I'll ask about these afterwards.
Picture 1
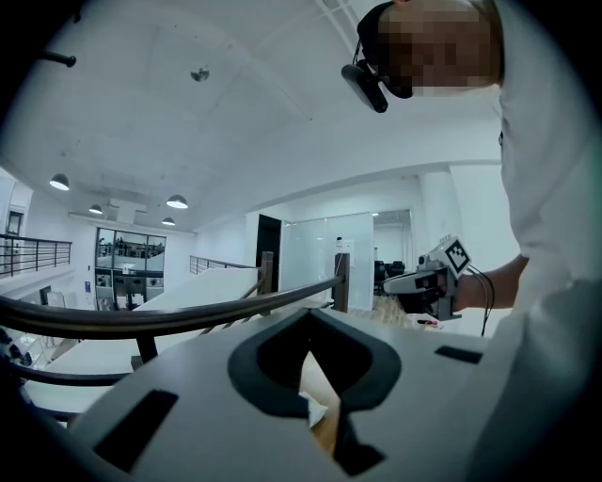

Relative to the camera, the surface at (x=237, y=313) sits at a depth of 0.5m.
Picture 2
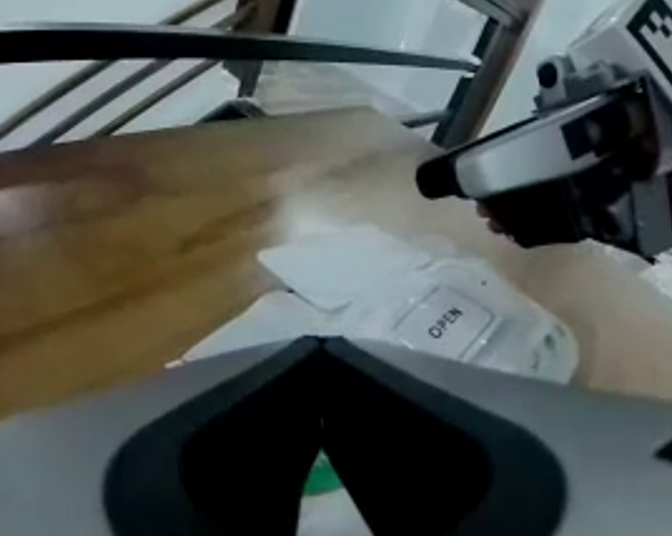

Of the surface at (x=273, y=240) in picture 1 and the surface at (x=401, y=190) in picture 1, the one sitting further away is the surface at (x=273, y=240) in picture 1.
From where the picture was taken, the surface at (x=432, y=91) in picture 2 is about 3.3m away.
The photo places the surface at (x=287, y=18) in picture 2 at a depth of 3.3m.
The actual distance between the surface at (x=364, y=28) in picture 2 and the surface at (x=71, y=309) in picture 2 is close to 3.8m.
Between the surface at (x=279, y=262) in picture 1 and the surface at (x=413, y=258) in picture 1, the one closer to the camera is the surface at (x=413, y=258) in picture 1.
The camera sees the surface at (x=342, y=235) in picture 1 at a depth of 3.6m.
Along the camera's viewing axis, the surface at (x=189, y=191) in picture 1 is 4.0m out.
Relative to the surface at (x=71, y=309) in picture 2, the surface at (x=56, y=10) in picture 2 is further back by 0.9m.
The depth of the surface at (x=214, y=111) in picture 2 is 2.1m.
